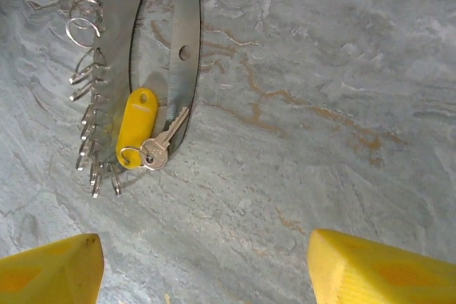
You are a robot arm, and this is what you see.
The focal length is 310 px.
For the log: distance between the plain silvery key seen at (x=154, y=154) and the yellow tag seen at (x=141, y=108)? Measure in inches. It comes to 1.1 in.
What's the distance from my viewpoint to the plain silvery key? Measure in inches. The camera is 7.0 in from the plain silvery key.
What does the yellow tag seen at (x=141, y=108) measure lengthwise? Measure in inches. It comes to about 1.9 in.
